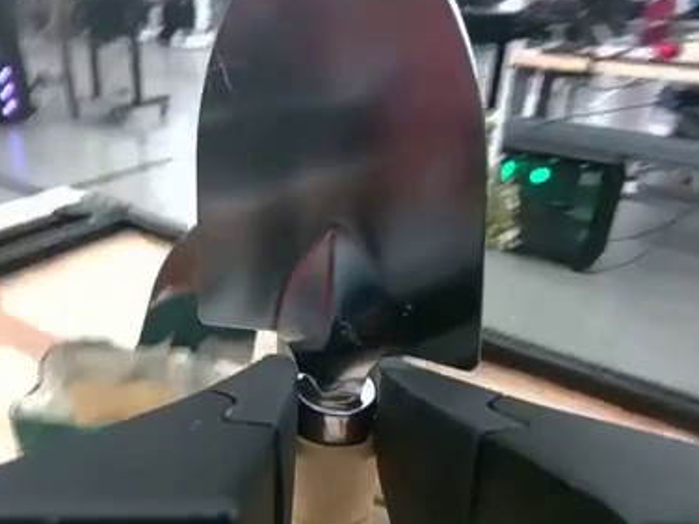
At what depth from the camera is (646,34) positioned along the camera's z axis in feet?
10.966

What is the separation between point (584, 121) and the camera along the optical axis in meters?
3.319

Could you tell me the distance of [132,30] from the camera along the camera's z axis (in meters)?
4.633

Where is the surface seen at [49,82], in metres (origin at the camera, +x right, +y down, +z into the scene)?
(-2.357, -1.413, 4.539)

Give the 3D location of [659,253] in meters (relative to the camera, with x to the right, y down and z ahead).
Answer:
(1.578, -0.039, 3.313)

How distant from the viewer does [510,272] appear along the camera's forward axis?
2.961m

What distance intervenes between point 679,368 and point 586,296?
1.823 feet

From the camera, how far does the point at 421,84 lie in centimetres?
10.3

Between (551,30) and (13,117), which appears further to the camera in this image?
(13,117)

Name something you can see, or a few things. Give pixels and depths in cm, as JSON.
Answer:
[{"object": "trowel", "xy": [337, 170], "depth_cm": 10.6}]

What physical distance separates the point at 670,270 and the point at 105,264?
3.106 m

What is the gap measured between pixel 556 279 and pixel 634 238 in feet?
2.707

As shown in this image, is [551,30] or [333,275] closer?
[333,275]

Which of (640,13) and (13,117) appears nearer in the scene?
(640,13)

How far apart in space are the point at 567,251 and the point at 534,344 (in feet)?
9.010

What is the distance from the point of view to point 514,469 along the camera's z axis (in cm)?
5.6

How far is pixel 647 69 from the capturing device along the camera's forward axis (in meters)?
3.036

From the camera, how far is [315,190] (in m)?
0.107
